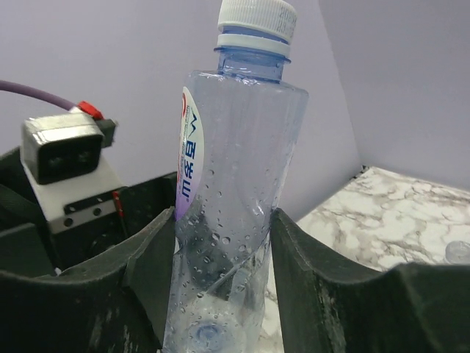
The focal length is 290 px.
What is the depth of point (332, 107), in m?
0.80
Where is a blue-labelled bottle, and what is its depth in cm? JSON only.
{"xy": [242, 117], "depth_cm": 11.0}
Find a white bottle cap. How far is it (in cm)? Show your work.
Location: (273, 18)
Edges: (218, 18), (294, 30)
Apparent size = sqrt((294 - 218)**2 + (30 - 18)**2) = 77 px
Real size ~ 3.0 cm
Distance from the camera = focal length * real size / apparent size = 290 * 3.0 / 77 = 11.3 cm
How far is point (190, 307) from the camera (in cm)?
13.8
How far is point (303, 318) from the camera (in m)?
0.07
